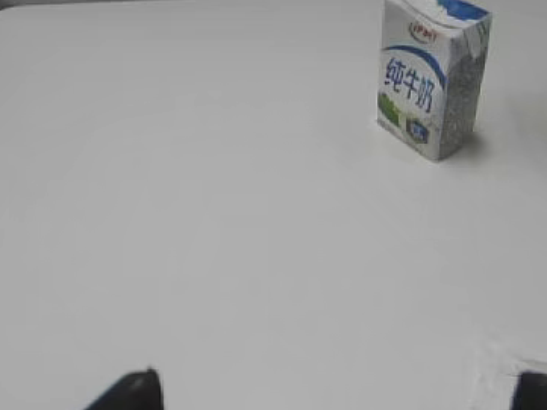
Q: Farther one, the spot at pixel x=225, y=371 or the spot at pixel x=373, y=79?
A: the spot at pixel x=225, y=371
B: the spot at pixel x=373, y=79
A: B
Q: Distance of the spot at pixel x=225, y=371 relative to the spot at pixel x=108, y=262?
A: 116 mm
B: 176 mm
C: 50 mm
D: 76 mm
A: A
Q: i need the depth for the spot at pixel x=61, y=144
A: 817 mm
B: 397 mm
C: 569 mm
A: C
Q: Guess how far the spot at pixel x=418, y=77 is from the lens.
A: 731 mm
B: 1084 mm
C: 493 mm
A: C
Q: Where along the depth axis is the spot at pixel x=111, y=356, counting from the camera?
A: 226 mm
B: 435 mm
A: B
